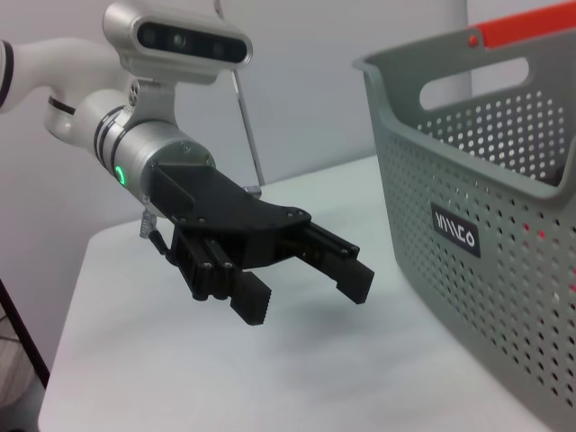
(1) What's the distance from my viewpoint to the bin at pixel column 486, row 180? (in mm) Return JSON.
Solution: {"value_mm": 288}
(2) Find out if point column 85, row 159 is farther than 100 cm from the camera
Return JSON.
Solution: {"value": false}
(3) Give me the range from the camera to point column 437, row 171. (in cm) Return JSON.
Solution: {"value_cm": 34.4}
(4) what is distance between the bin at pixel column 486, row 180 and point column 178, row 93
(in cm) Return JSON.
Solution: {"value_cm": 50.5}
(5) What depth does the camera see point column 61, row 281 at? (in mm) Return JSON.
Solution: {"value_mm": 781}
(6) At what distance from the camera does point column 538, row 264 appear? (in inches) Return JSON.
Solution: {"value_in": 10.7}
